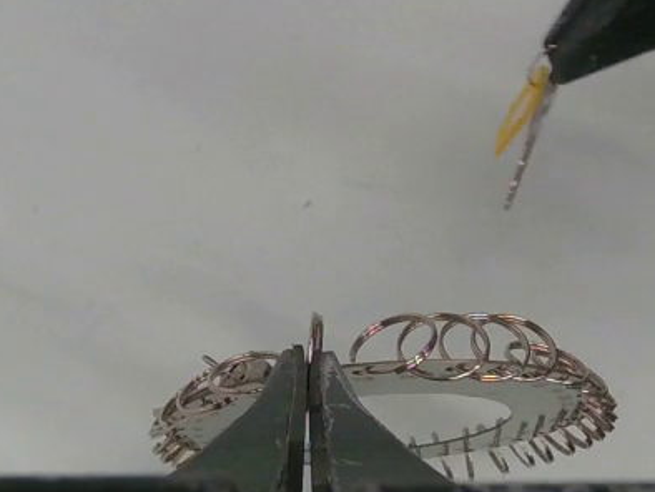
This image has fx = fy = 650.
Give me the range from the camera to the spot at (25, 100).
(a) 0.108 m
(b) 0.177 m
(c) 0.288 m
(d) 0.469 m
d

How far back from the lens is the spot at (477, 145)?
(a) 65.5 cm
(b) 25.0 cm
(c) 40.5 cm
c

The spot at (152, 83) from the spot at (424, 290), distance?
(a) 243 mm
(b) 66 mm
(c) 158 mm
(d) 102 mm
a

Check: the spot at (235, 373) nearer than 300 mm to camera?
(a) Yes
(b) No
a

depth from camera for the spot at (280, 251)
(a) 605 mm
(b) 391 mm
b

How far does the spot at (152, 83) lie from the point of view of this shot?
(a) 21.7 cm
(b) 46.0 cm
b

